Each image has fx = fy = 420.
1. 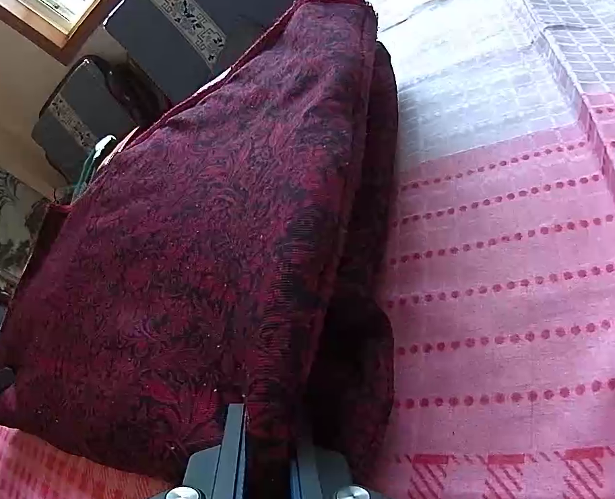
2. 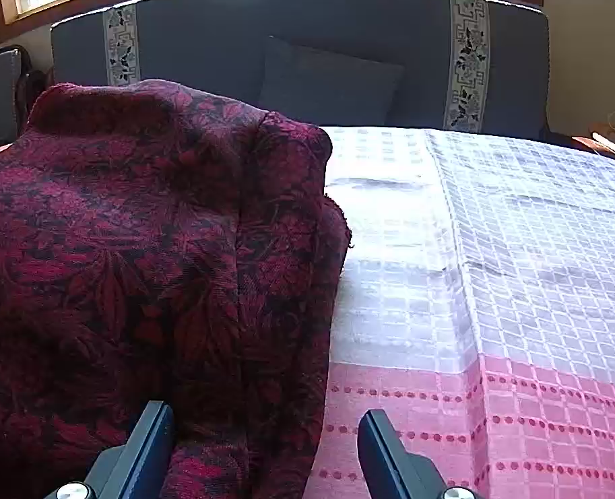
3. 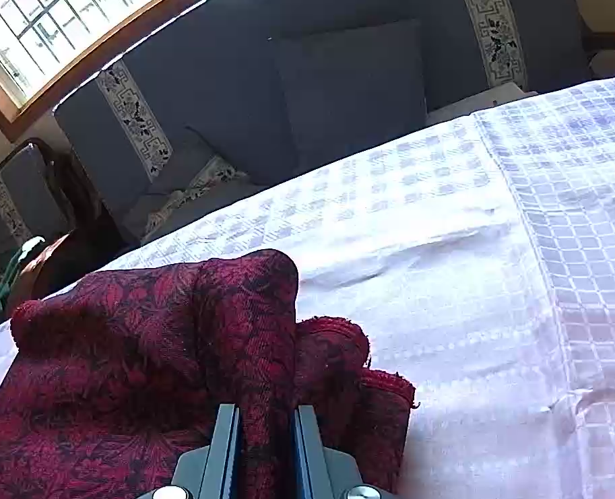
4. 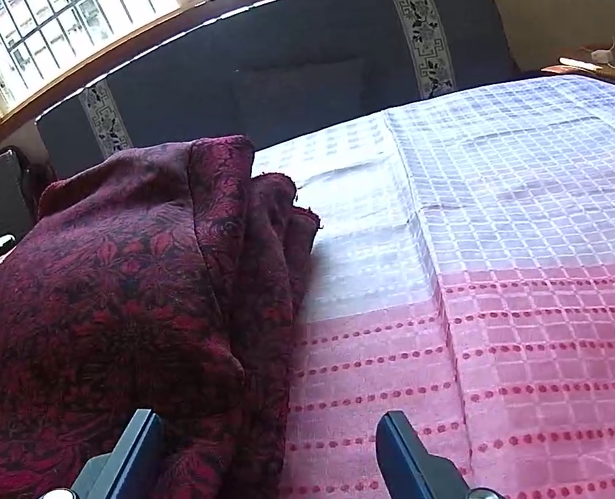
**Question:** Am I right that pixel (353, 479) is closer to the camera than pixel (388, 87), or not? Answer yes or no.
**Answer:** Yes

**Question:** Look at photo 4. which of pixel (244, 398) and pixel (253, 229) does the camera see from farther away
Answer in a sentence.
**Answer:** Checking pixel (244, 398) against pixel (253, 229), the farther from the camera turns out to be pixel (253, 229).

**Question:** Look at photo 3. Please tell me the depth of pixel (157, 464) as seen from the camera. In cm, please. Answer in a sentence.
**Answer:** Measured from the camera, pixel (157, 464) is 11.5cm away.

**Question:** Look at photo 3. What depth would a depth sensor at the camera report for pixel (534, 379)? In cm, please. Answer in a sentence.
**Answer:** From the look of it, pixel (534, 379) is 15.4cm from the camera.

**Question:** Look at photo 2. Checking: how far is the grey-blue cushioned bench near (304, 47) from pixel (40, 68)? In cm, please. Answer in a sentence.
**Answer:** As the crow flies, the grey-blue cushioned bench near (304, 47) to pixel (40, 68) is 103.1cm.

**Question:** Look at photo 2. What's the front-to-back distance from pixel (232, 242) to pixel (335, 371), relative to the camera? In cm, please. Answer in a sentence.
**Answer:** The range offset of pixel (335, 371) beyond pixel (232, 242) is 3.2cm.

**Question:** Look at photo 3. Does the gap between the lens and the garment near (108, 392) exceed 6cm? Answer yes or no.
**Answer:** Yes

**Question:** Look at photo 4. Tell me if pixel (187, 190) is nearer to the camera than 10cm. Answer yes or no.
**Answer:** No

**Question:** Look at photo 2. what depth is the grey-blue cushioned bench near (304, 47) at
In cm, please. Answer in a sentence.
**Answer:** The grey-blue cushioned bench near (304, 47) appears at a camera distance of 100.8cm.

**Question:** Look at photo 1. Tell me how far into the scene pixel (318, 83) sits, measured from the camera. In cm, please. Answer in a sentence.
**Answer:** The estimated depth of pixel (318, 83) from the camera is 17.0cm.

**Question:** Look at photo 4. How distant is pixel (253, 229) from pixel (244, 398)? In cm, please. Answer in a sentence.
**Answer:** The actual distance between pixel (244, 398) and pixel (253, 229) is close to 9.5cm.

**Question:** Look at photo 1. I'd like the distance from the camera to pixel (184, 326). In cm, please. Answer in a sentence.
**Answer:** The estimated depth of pixel (184, 326) from the camera is 15.8cm.

